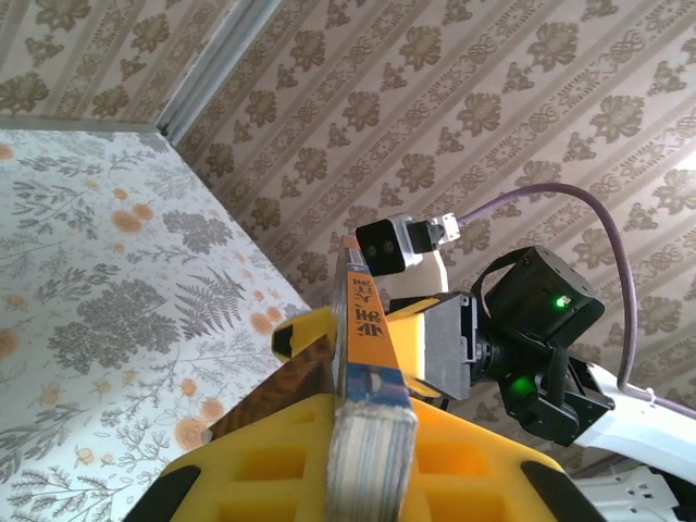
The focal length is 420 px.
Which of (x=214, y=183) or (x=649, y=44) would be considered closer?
(x=649, y=44)

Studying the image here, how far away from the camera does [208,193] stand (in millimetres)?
771

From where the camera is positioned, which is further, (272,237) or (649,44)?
(272,237)

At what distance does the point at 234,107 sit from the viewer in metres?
0.797

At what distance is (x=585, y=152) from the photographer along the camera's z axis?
0.636m

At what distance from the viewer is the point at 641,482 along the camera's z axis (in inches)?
17.35

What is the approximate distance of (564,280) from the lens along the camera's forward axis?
0.296 meters

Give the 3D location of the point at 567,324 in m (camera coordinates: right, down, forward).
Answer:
(0.160, 0.047, 0.313)

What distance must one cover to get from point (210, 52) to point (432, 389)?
2.462ft

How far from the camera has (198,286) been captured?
23.76 inches

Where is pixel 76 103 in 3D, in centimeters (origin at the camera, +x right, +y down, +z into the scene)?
(-42.2, -24.2, 64.3)

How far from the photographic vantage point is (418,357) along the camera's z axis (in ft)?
0.703

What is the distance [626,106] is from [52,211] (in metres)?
0.782

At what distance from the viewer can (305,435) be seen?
7.3 centimetres

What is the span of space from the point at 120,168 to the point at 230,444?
68.5 cm

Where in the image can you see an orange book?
(364,359)

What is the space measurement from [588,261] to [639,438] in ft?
1.199
